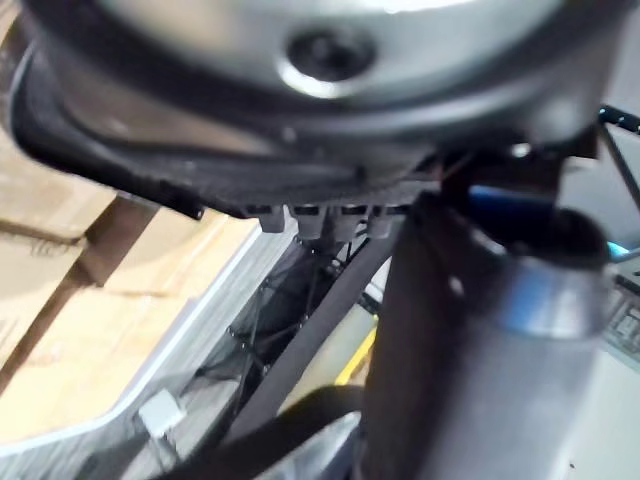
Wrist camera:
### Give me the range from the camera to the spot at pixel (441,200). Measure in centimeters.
Seen from the camera, the spot at pixel (441,200) lies at a depth of 5.3 cm.

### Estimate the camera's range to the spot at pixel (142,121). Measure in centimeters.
The distance from the camera to the spot at pixel (142,121) is 5.1 cm.

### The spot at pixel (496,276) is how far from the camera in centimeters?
The spot at pixel (496,276) lies at roughly 4.3 cm from the camera.

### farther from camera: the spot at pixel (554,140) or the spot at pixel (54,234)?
Between the spot at pixel (54,234) and the spot at pixel (554,140), the one that lies farther from the camera is the spot at pixel (54,234).

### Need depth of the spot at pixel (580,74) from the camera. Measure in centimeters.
The spot at pixel (580,74) lies at roughly 4.5 cm from the camera.

